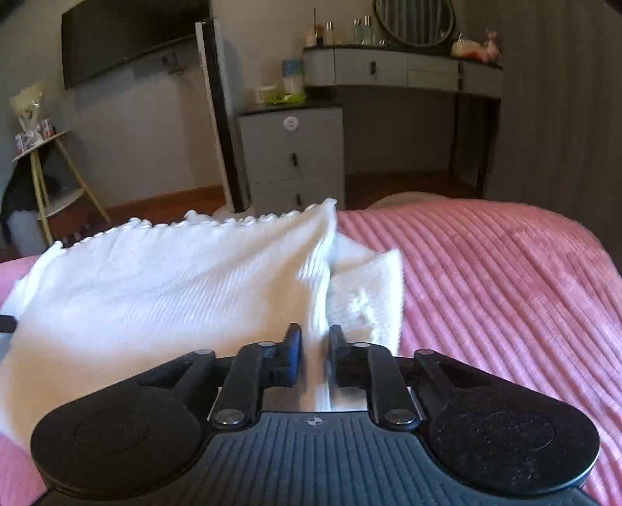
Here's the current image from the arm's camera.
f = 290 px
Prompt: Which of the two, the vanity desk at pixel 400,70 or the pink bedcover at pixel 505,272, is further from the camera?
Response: the vanity desk

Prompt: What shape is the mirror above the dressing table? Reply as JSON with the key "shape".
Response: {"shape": "round"}

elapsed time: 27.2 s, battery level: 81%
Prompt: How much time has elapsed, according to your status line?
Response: The elapsed time is 27.2 s.

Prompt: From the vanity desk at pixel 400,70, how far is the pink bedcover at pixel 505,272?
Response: 101.7 centimetres

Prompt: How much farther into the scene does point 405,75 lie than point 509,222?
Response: 64.1 centimetres

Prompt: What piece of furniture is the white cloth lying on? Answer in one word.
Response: Bed

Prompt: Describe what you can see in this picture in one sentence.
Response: My black gripper is in front of a white ribbed cloth on a pink ribbed bedcover, with a dressing table, drawers, a small side table and a wall-mounted TV in the background.

